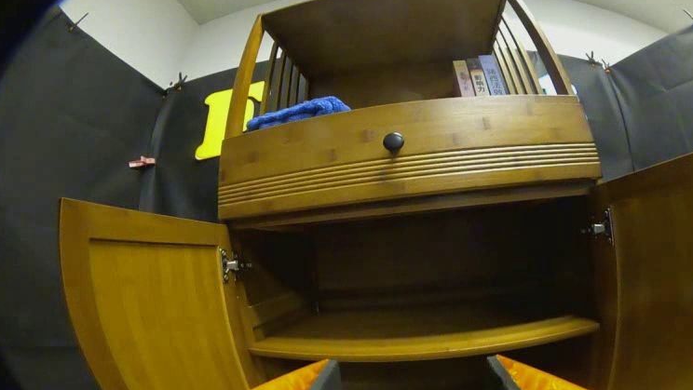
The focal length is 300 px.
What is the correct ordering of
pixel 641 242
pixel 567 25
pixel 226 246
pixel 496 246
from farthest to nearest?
pixel 567 25, pixel 496 246, pixel 226 246, pixel 641 242

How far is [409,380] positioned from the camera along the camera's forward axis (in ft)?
2.164

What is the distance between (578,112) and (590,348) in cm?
41.7

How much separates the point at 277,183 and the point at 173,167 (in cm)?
83.1

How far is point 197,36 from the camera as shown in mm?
1325

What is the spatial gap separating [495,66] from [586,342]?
2.336 feet

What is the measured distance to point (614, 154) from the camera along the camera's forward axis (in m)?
0.785

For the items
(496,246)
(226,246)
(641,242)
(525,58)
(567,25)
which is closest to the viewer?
(641,242)

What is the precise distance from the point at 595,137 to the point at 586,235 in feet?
2.734

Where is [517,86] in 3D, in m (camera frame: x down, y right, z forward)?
(-0.297, 0.369, 0.556)

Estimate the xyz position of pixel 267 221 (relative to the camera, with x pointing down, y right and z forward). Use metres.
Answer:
(0.044, -0.120, 0.440)

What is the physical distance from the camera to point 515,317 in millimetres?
398

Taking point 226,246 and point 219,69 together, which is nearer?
point 226,246

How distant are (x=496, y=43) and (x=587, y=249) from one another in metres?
0.673

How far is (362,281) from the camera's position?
73.6cm

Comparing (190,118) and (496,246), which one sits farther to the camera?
(190,118)

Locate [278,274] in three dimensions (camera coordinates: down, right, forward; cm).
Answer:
(18.7, -15.3, 61.0)

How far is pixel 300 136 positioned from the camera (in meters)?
0.446

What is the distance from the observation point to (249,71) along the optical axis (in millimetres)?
569

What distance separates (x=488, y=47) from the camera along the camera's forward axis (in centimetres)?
71.2

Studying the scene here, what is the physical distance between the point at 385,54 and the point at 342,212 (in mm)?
657

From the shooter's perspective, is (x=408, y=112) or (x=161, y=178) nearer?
(x=408, y=112)

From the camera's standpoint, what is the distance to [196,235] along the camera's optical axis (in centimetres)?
37.3
